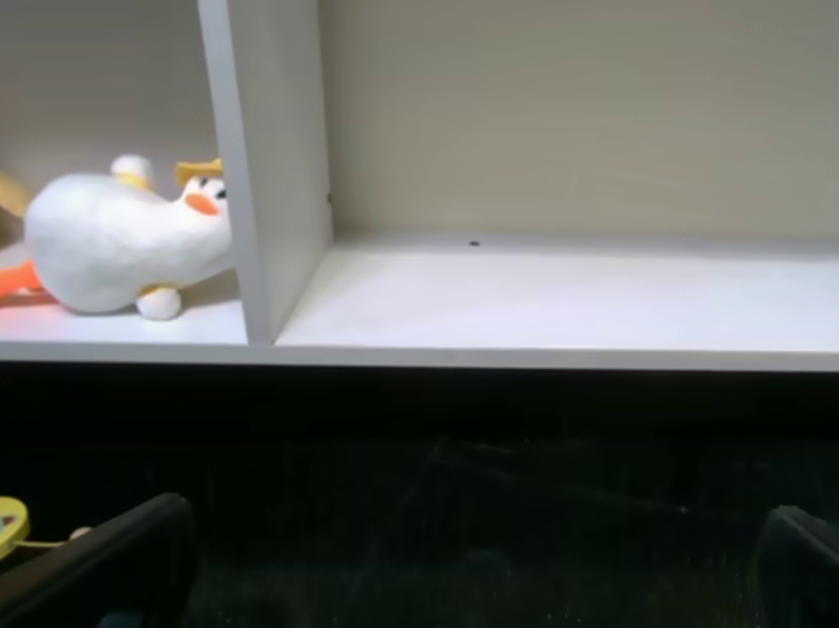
The gripper needs to line up with the white goose plush; what side-to-side move does that take?
Left by 19.9 centimeters
how far ahead of the gripper tips is the white goose plush along its axis
22.8 centimeters
